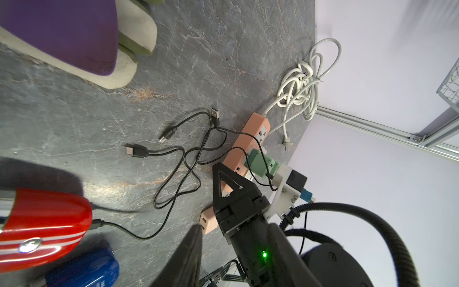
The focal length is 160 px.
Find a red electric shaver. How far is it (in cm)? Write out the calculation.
Location: (42, 223)
Opposite edges: (46, 190), (46, 263)
Size in pixels = 263 − 190 = 73 px
Physical size ≈ 5.6 cm
Distance from the camera = focal length × physical size ÷ size in pixels = 160 × 5.6 ÷ 73 = 12.3 cm
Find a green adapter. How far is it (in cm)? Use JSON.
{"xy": [260, 164], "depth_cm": 31.1}
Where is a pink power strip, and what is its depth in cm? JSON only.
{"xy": [251, 139], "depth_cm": 31.7}
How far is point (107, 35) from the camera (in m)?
0.11
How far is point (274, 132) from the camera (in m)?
0.47
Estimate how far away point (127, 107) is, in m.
0.16
